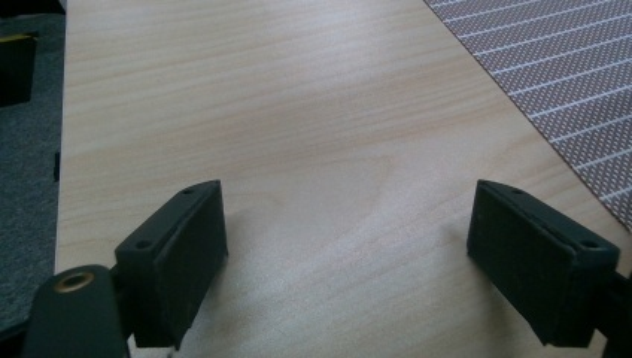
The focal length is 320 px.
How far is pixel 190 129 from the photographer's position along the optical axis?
0.411 ft

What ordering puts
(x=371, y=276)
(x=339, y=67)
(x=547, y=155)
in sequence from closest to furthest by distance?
1. (x=371, y=276)
2. (x=547, y=155)
3. (x=339, y=67)

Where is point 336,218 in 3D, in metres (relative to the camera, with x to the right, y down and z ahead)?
(0.007, 0.013, 0.107)

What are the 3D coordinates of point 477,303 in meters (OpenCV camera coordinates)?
(0.048, 0.037, 0.094)

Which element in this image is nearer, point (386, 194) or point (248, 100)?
point (386, 194)

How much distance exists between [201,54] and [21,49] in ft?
4.767

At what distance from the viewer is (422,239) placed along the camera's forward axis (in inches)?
4.09

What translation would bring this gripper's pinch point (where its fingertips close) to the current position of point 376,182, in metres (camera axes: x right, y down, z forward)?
(0.011, -0.005, 0.001)

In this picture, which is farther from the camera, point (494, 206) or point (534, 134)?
point (534, 134)

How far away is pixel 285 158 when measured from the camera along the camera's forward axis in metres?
0.119

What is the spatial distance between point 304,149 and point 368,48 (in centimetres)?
6.3

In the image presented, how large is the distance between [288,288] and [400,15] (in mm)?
139

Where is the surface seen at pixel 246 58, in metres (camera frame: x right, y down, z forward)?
(-0.031, -0.054, 0.144)

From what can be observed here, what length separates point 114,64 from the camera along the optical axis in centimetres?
14.3

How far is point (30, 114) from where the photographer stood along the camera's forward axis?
1.006m

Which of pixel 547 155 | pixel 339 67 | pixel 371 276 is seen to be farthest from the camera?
pixel 339 67

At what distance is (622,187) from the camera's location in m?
0.112

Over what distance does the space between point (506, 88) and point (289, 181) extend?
0.327 feet

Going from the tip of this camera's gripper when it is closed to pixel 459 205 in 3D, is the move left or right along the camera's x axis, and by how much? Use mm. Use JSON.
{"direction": "right", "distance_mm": 39}

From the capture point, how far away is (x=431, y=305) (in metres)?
0.094

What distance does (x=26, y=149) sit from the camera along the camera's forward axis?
0.940 metres

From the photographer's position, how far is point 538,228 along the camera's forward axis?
6.7 cm

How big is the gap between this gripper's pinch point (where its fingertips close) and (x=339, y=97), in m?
0.045

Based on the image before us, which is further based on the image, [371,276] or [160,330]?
[371,276]

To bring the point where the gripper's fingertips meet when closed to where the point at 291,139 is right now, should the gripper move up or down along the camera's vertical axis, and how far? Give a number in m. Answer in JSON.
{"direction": "up", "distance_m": 0.021}

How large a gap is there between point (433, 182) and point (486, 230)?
0.033 m

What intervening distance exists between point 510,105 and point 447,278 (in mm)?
79
